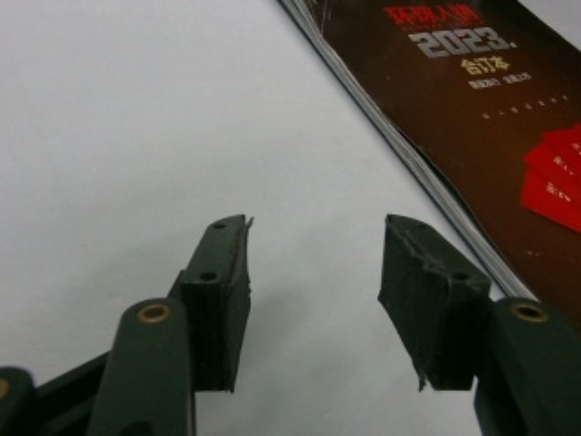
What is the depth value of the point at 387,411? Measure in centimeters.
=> About 12.0 cm.
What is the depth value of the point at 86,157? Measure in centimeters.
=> About 14.4 cm.
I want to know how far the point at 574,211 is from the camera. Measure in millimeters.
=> About 186 mm.
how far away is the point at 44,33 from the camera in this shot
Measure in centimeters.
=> About 17.4 cm.
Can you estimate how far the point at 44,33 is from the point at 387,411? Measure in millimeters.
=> About 207 mm.
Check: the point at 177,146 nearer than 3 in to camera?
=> No.
